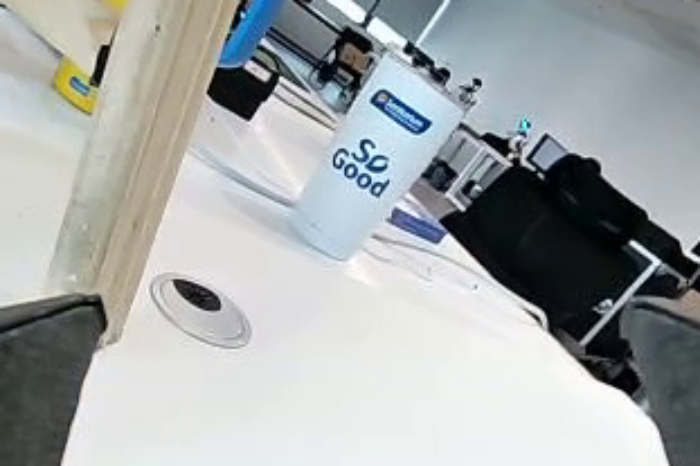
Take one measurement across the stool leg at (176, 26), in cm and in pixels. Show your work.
True size ≈ 3.1 cm
Endpoints: (124, 11), (221, 40)
Apparent size = √((221 - 124)² + (40 - 11)²) = 101 px
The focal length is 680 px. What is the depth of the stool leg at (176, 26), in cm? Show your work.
Distance = focal length × true size / apparent size = 680 × 3.1 / 101 = 20.9 cm
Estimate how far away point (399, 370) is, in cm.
46.0
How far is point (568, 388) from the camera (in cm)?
71.8
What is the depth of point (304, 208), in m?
0.585
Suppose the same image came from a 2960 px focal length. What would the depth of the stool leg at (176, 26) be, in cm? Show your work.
Distance = focal length × true size / apparent size = 2960 × 3.1 / 101 = 90.9 cm
